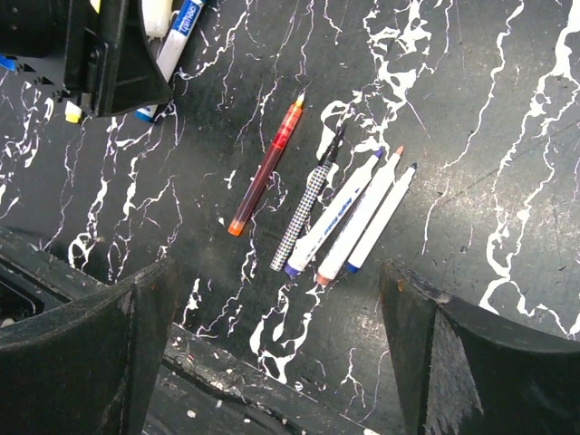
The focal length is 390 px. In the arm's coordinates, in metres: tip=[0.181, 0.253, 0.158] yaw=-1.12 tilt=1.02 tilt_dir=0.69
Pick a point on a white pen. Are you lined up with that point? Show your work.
White pen: pixel (309, 244)
Going straight down, the gripper lands at: (354, 264)
Error right in the picture: about -0.033 m
Error up in the picture: about 0.015 m
Picture right, in the arm's axes = (cos(yaw), sin(yaw)) = (cos(-1.12), sin(-1.12)) = (0.436, -0.900)
Picture up, in the arm's axes = (-sin(yaw), cos(yaw)) = (0.900, 0.436)
Move = error right * picture right + error up * picture up = -0.033 * (0.436, -0.900) + 0.015 * (0.900, 0.436) = (-0.001, 0.036) m
New position = tip + move = (0.181, 0.253) + (-0.001, 0.036) = (0.180, 0.289) m
Distance to move = sqrt((-0.001)^2 + 0.036^2) = 0.036 m
Lined up (within 0.02 m)? 0.036 >= 0.02, so no
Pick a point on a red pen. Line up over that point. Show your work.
Red pen: pixel (256, 189)
Going straight down, the gripper lands at: (354, 264)
Error right in the picture: about -0.075 m
Error up in the picture: about 0.058 m
Picture right, in the arm's axes = (cos(yaw), sin(yaw)) = (cos(-1.12), sin(-1.12)) = (0.436, -0.900)
Picture up, in the arm's axes = (-sin(yaw), cos(yaw)) = (0.900, 0.436)
Move = error right * picture right + error up * picture up = -0.075 * (0.436, -0.900) + 0.058 * (0.900, 0.436) = (0.020, 0.093) m
New position = tip + move = (0.181, 0.253) + (0.020, 0.093) = (0.201, 0.346) m
Distance to move = sqrt(0.020^2 + 0.093^2) = 0.095 m
Lined up before the move (within 0.02 m)? 0.095 >= 0.02, so no
